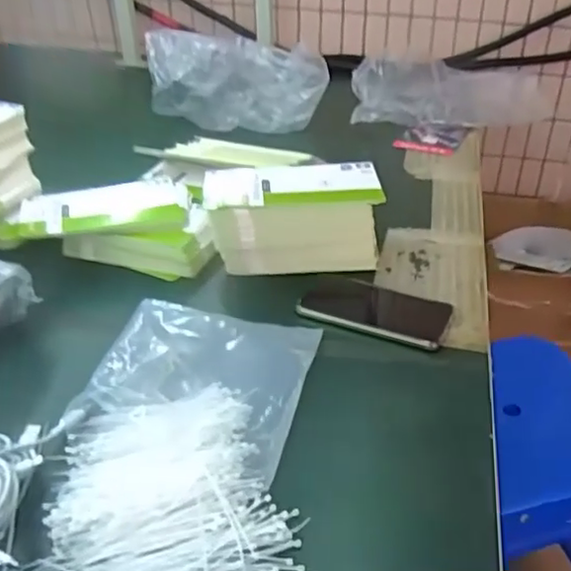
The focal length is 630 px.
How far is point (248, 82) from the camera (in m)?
0.99
